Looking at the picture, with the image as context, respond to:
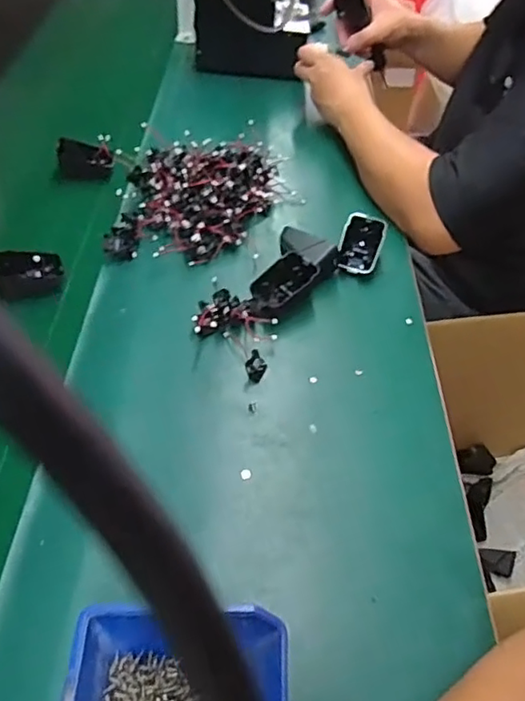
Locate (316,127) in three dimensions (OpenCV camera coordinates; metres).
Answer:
(0.081, -0.334, 0.868)

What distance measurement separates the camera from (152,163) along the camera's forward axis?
2.282 ft

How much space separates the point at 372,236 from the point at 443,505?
12.72 inches

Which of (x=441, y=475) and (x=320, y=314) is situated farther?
(x=320, y=314)

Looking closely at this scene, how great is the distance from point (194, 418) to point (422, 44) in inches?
29.54

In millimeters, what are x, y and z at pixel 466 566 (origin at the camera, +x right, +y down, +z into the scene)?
(155, 163, 440)

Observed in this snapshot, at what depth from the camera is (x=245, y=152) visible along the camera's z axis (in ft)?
2.47

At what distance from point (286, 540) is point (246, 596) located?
0.162 feet

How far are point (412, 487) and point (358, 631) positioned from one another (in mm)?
119

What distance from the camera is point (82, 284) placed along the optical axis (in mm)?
628

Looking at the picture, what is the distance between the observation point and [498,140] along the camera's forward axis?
618 millimetres

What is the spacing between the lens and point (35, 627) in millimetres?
398

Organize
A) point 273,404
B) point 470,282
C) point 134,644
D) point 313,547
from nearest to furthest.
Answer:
point 134,644 → point 313,547 → point 273,404 → point 470,282

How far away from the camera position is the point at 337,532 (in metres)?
0.46

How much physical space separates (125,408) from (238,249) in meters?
0.24

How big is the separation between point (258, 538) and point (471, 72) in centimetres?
82.5

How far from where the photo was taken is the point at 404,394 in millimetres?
548

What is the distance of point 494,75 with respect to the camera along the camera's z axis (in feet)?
2.60

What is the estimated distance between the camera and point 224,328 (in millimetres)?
590

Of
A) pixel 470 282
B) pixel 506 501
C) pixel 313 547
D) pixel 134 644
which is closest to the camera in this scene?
pixel 134 644

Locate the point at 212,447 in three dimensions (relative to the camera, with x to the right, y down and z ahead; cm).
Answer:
(-4.2, 8.2, 50.6)

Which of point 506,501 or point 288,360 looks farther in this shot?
point 506,501
